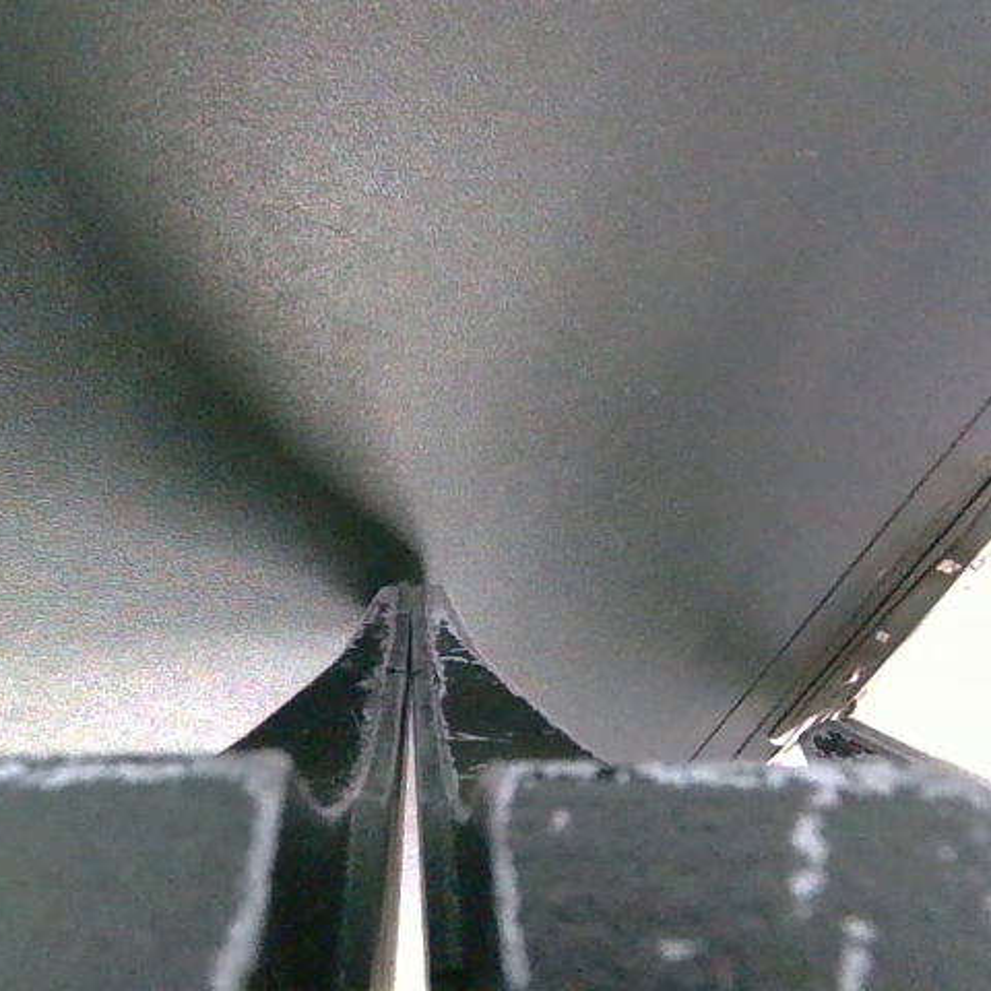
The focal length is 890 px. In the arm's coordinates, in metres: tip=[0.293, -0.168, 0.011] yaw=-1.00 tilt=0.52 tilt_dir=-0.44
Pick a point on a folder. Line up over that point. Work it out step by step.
Folder: pixel (157, 248)
Where the gripper would land: (405, 603)
Offset right in the image ≈ -0.032 m
Offset up in the image ≈ 0.067 m
Image right, in the arm's axes = (cos(yaw), sin(yaw)) = (cos(-1.00), sin(-1.00)) = (0.540, -0.841)
Image up, in the arm's axes = (-sin(yaw), cos(yaw)) = (0.841, 0.540)
Move = offset right × image right + offset up × image up = -0.032 × (0.540, -0.841) + 0.067 × (0.841, 0.540) = (0.039, 0.063) m
Target = tip + move = (0.293, -0.168) + (0.039, 0.063) = (0.332, -0.105) m
Length of the move = √(0.039² + 0.063²) = 0.074 m
Lined up before moving (within 0.02 m)? 0.074 ≥ 0.02, so no
